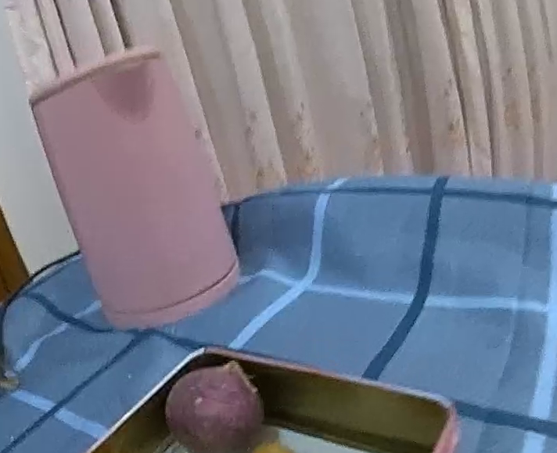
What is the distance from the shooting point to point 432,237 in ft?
1.230

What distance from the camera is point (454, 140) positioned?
1.349 metres

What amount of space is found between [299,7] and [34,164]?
2.433ft

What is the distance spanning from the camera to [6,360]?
0.372 m

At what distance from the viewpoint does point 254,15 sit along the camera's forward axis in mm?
1080

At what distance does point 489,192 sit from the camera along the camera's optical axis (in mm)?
373

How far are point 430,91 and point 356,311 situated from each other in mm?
1151

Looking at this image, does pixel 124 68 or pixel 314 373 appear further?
pixel 124 68

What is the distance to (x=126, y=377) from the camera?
32.3cm

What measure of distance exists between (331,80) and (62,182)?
3.155ft

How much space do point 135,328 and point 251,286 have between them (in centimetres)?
10.8

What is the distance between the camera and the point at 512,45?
149.2 cm

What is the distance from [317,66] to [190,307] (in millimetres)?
961

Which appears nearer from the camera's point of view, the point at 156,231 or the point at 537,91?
the point at 156,231

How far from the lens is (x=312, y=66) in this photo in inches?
47.35

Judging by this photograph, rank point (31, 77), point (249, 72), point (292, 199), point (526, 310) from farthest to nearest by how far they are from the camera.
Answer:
point (249, 72)
point (31, 77)
point (292, 199)
point (526, 310)

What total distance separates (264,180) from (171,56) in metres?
0.362

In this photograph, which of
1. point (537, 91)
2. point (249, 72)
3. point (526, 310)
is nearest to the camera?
point (526, 310)

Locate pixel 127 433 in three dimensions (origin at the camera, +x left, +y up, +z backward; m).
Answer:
(0.076, -0.100, -0.214)

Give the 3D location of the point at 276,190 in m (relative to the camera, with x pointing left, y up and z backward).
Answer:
(0.002, 0.037, -0.490)

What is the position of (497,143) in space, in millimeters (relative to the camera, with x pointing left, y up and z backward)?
(-734, 323, -1518)

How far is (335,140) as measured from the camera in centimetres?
126.4

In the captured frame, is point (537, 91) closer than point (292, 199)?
No
